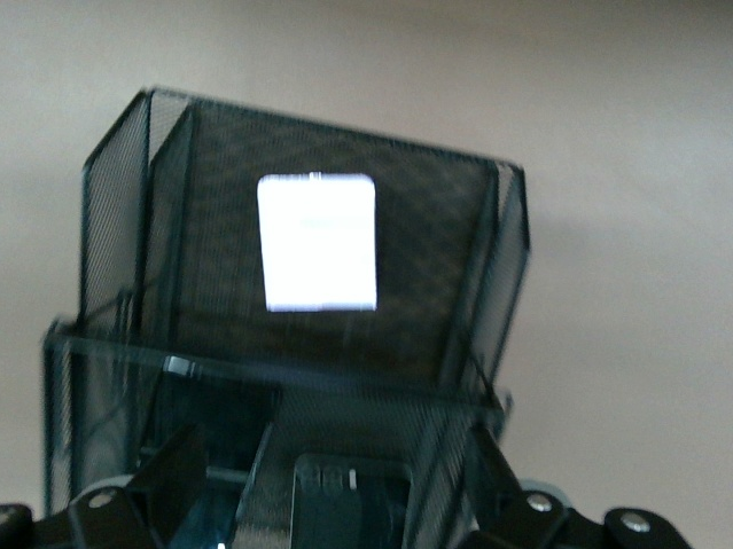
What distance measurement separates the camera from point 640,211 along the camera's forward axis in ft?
1.17

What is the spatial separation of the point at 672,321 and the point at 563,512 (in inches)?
13.94

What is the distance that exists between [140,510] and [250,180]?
27.8 centimetres

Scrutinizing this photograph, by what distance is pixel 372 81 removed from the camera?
1.104ft

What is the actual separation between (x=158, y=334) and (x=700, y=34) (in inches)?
19.05

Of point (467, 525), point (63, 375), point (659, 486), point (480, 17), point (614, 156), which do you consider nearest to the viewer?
point (63, 375)

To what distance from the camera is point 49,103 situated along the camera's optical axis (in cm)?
33.9

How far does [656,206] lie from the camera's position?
35.6 cm

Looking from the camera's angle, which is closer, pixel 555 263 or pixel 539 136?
pixel 539 136

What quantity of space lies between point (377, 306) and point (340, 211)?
12.0cm

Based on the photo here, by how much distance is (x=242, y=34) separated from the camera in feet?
1.08

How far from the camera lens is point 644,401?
1.299 ft

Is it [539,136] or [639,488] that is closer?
[539,136]

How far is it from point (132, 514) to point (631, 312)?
0.39 m

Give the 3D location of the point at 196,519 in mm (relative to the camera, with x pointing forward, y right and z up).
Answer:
(321, -124, -179)

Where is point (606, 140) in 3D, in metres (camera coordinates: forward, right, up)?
(0.345, 0.188, 0.105)

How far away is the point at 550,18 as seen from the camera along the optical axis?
32.6cm

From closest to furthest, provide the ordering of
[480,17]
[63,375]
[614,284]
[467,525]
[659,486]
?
1. [63,375]
2. [467,525]
3. [480,17]
4. [614,284]
5. [659,486]

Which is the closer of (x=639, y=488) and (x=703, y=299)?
(x=703, y=299)

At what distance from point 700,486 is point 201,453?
479 mm

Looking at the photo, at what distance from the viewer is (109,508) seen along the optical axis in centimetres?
10.3

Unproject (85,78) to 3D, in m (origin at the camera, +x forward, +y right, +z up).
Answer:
(0.336, -0.213, 0.149)

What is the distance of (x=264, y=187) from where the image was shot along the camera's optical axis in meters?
0.28
